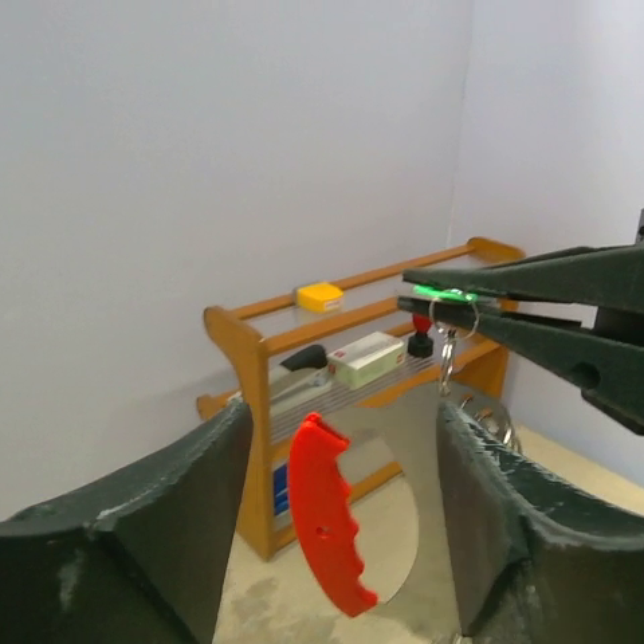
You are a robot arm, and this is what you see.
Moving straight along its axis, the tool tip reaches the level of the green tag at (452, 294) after 4.9 centimetres.
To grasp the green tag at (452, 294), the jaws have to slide right.
